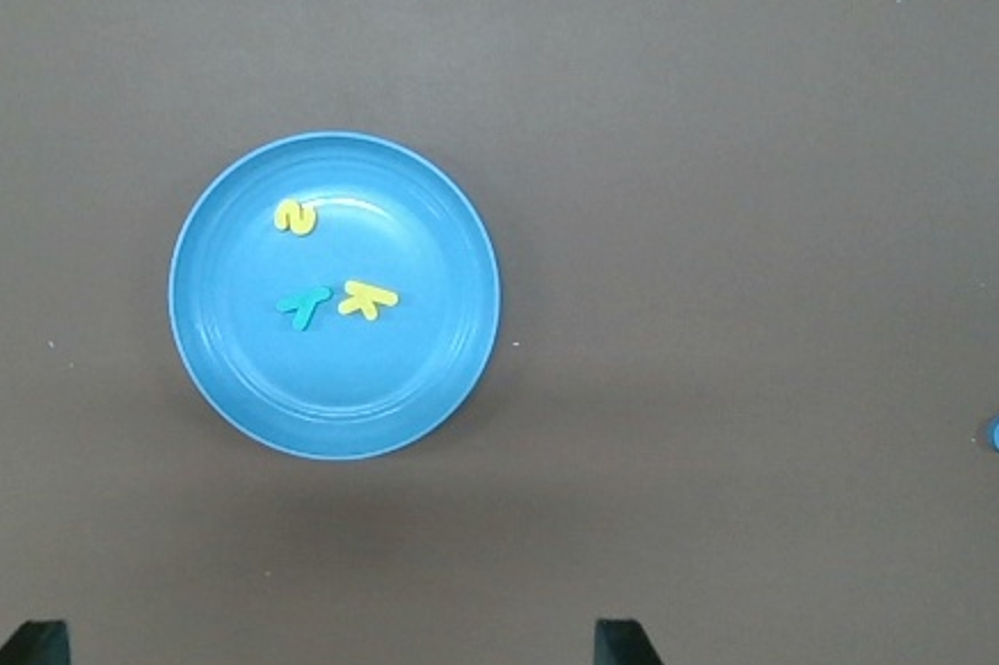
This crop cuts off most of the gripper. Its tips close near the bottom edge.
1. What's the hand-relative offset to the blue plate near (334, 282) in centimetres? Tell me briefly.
Move 2.5 cm left, 4.3 cm up and 38.6 cm forward.
